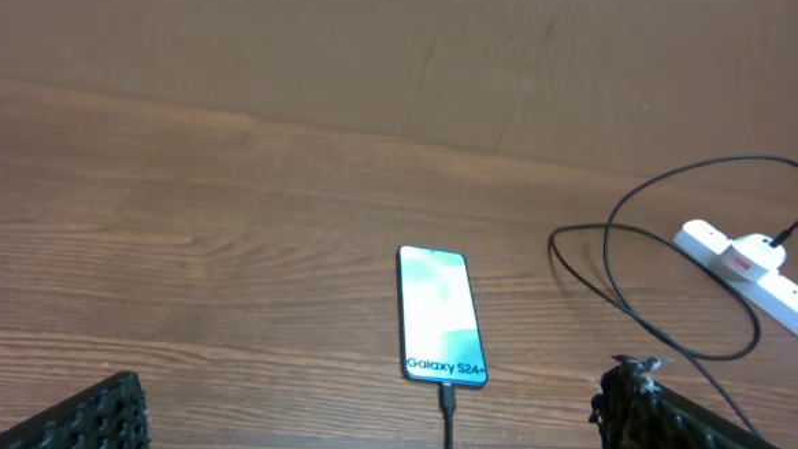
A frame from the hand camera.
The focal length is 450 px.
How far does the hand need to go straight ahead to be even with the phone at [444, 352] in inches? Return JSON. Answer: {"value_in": 9}
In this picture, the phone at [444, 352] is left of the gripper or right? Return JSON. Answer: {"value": "right"}
